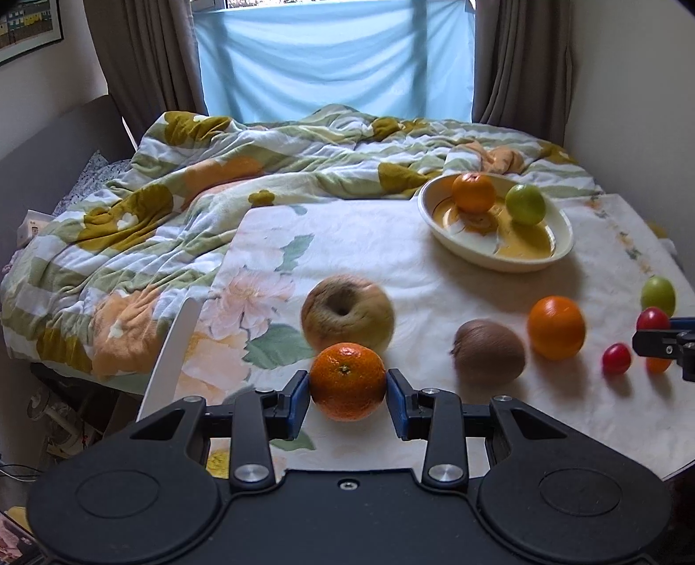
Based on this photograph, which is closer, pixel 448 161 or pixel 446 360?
pixel 446 360

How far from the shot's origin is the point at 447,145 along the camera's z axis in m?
0.972

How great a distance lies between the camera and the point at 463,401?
226 mm

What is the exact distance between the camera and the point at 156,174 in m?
0.894

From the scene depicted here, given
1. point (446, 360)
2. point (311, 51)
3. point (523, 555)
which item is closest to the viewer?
point (523, 555)

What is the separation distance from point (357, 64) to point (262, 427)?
157.2 centimetres

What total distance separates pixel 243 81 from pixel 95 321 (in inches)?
50.25

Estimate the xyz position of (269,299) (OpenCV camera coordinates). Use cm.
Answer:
(-7.6, 1.6, 31.4)

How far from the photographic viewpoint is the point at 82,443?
66.9 cm

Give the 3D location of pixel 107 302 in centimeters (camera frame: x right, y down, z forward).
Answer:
(-53.7, 3.5, 59.2)

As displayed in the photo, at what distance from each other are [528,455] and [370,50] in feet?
5.208

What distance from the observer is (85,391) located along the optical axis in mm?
771

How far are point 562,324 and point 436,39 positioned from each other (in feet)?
4.913

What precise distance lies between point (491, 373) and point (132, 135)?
1.750m

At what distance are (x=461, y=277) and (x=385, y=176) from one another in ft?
1.720

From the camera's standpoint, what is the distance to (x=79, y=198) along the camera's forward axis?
2.674ft

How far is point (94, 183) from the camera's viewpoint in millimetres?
897

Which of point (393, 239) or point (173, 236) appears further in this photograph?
point (173, 236)

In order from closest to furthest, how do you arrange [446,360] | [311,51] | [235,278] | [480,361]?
1. [480,361]
2. [446,360]
3. [235,278]
4. [311,51]

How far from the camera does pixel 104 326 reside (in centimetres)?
55.0

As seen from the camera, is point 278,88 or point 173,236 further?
point 278,88

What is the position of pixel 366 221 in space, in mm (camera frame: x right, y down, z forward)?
(23, -75, 399)

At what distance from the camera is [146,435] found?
74 millimetres
